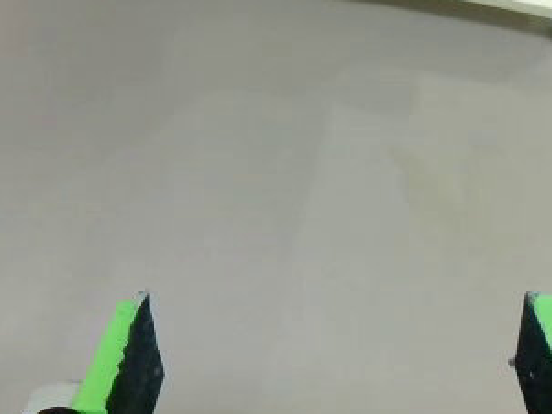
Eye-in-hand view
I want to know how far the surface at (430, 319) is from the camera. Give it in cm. 49.5 cm
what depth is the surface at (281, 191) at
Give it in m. 0.503 m
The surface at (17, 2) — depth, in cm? 50.8 cm
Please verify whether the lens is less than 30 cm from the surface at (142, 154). no
